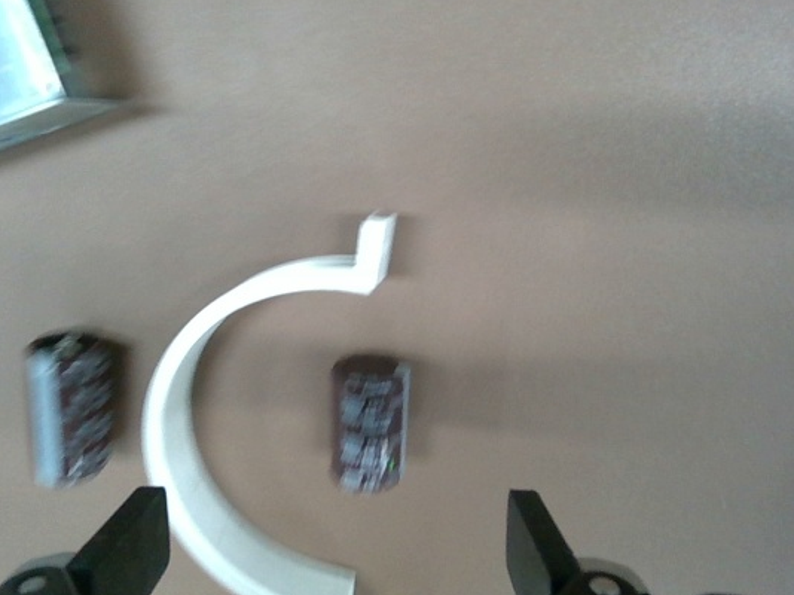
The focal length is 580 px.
Suppose a fan blew on the white curved clip from the side that faces the centre of the picture. Which way would it get pushed, left or right?
left
To bring the dark capacitor into the middle of the view after focusing on the white curved clip, should I tell the operator to pan right or left?
right
